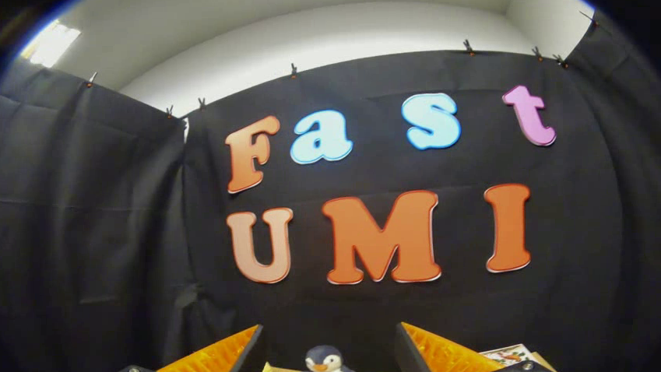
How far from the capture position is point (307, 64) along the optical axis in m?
1.24

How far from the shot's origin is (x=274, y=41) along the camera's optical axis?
1.60 metres

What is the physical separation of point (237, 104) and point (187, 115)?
0.48 metres

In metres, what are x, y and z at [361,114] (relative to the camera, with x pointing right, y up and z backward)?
(0.116, 0.317, -0.944)

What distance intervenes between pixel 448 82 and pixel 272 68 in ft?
3.63

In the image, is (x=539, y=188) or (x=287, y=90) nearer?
(x=539, y=188)

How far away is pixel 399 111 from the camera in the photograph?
89.2 cm

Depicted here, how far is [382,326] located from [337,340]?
0.19 meters

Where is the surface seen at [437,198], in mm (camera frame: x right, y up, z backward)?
(340, -39, -768)

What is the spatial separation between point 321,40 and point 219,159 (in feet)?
3.71

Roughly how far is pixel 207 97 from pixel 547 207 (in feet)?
6.71

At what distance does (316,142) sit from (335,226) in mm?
379

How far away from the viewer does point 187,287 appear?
3.074 ft

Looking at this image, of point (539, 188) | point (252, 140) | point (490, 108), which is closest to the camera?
point (539, 188)

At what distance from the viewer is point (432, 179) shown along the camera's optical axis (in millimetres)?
789

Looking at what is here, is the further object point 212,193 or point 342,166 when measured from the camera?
point 212,193

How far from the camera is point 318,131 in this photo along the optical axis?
98.9 cm

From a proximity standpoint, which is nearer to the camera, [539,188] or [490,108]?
[539,188]

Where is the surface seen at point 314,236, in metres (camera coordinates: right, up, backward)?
(-0.056, -0.206, -0.888)

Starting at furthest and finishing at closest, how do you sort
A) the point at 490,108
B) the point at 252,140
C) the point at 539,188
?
1. the point at 252,140
2. the point at 490,108
3. the point at 539,188

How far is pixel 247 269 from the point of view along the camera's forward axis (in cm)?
96.5

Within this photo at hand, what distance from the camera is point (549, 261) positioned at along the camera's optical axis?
581mm

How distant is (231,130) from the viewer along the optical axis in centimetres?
120.5
